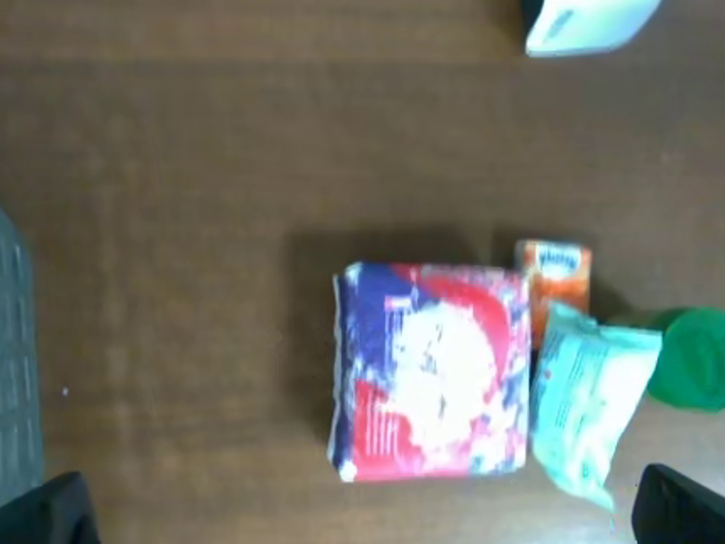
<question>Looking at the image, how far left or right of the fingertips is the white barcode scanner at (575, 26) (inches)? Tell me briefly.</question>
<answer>Roughly 5.9 inches right for the white barcode scanner at (575, 26).</answer>
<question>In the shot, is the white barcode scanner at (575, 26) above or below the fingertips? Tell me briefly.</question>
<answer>The white barcode scanner at (575, 26) appears above the fingertips in the shot.</answer>
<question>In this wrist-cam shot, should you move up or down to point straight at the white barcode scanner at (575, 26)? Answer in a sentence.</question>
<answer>Camera frame says up.</answer>
